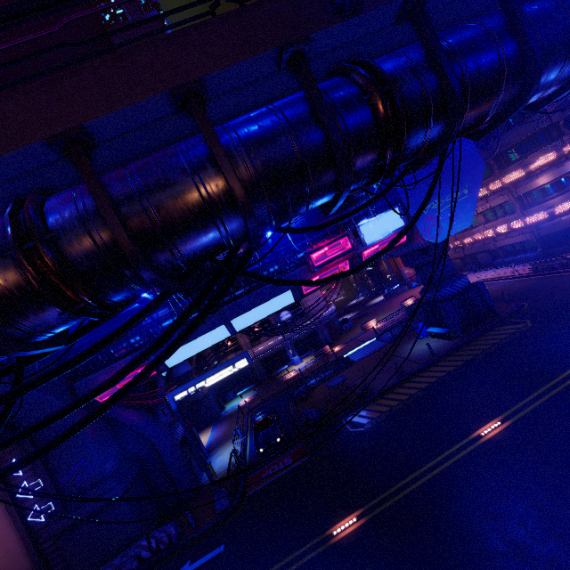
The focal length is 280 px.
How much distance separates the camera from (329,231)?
19.9 meters

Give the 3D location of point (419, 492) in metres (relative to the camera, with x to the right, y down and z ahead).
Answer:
(5.34, 8.24, 11.34)

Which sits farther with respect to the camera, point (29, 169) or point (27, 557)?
point (27, 557)

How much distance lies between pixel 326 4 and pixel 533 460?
14.6 metres

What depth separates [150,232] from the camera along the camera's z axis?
3.67m

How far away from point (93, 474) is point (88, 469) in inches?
14.4

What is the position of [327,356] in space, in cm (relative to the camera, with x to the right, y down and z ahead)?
(481, 814, 3238)

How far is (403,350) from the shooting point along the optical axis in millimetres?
24953

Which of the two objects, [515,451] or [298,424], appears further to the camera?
[298,424]

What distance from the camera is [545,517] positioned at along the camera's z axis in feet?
27.8

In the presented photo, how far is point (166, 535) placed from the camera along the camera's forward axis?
1562 cm

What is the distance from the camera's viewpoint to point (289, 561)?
11.3m

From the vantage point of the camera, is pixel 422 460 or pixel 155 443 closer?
pixel 422 460

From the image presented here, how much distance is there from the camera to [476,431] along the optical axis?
1280 cm

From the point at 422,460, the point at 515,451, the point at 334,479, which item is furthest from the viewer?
the point at 334,479

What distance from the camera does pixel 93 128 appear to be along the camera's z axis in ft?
11.2

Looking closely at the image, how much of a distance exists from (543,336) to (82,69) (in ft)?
76.2

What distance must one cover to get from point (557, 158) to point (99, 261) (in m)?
36.7

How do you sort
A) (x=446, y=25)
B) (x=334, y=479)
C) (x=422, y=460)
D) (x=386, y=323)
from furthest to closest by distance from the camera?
(x=386, y=323), (x=334, y=479), (x=422, y=460), (x=446, y=25)

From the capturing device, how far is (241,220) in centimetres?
407

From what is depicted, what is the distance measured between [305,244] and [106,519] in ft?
65.9

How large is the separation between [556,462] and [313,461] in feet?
36.2

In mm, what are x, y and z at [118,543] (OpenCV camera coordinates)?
(-9393, 14553, 16031)
